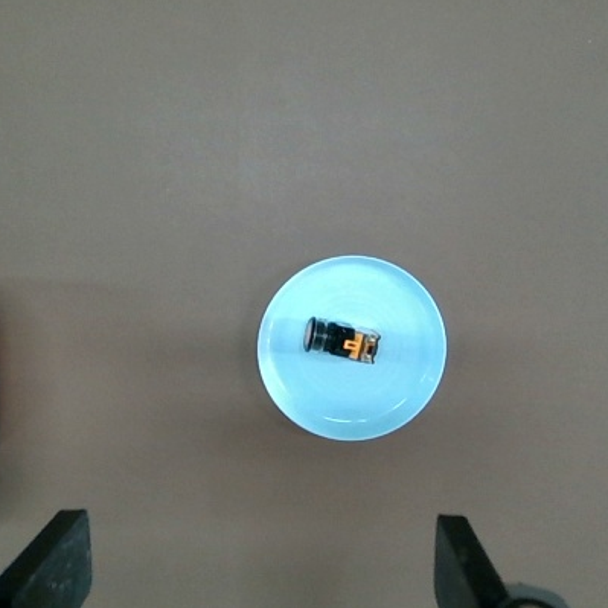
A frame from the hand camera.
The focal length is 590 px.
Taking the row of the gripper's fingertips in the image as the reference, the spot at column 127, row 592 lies below it.
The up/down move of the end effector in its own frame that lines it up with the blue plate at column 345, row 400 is 75 millimetres down.
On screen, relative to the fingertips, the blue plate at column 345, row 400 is higher.
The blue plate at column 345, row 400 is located 433 millimetres from the end effector's fingertips.
